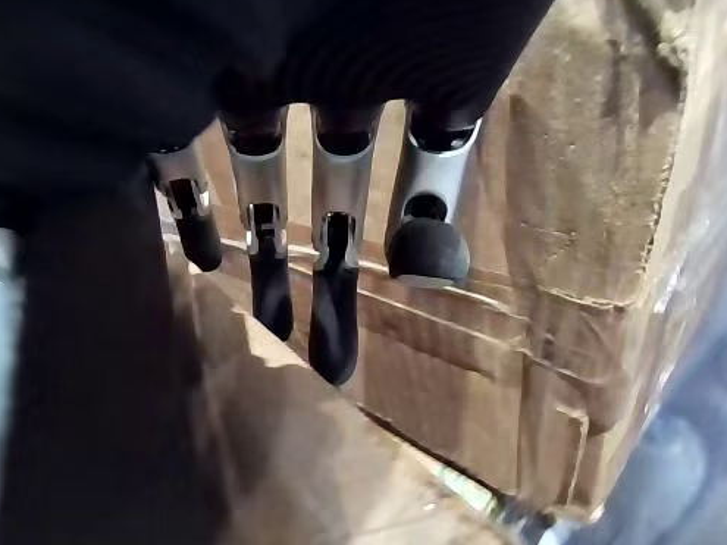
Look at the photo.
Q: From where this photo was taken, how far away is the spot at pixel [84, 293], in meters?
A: The depth is 0.07 m.
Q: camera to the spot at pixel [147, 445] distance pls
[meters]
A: Roughly 0.07 m.
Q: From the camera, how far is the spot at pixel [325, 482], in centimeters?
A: Roughly 8 cm from the viewpoint.
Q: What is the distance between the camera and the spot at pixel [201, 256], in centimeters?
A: The camera is 14 cm from the spot at pixel [201, 256].
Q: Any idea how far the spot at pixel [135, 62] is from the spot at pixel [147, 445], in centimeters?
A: That's roughly 5 cm.
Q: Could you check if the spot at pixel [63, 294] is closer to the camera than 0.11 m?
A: yes
